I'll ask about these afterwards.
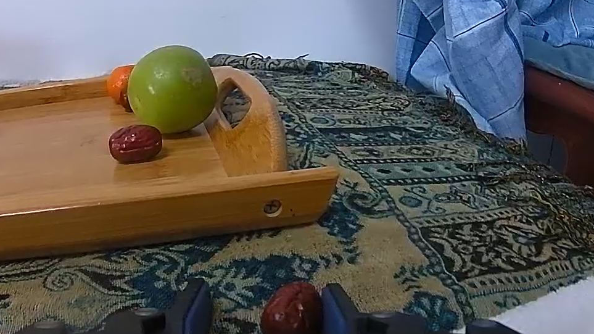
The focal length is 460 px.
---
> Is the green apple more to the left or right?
Left
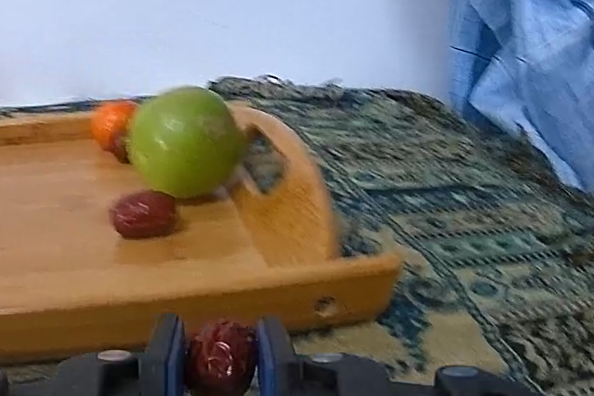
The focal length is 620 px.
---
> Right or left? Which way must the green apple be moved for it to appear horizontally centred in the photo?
Right
